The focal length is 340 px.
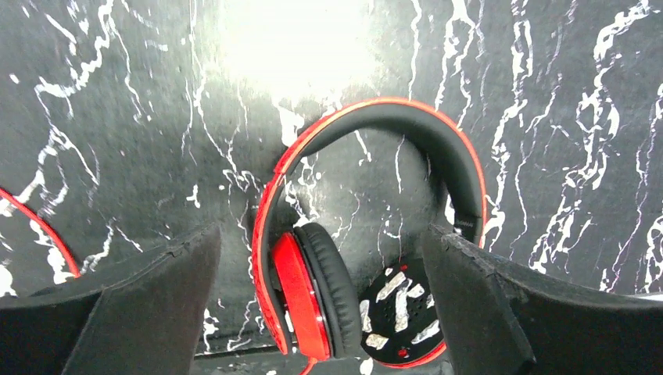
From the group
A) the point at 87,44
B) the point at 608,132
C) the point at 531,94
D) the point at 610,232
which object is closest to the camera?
the point at 87,44

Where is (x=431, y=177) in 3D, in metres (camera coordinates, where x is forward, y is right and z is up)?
(0.286, 0.089, 0.011)

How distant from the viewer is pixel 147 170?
23.1 centimetres

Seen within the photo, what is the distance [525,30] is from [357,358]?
321 mm

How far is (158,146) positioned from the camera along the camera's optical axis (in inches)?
9.02

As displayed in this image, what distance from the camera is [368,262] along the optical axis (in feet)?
0.951

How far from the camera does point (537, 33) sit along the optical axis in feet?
0.917

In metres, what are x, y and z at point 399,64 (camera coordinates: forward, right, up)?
(0.257, 0.057, 0.096)

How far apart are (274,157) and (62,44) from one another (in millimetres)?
146

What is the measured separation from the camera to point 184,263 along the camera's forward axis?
11.2cm

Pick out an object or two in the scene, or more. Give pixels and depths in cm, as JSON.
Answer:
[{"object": "table", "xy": [297, 39], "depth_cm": 23.5}]

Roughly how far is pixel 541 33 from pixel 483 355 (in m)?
0.293

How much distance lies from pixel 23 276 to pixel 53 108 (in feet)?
0.382

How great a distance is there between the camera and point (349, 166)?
0.266 metres

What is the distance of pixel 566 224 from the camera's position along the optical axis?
1.099 feet

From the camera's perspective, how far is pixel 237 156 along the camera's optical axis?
0.799 feet

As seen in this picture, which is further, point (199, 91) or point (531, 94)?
point (531, 94)

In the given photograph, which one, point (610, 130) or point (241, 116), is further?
point (610, 130)
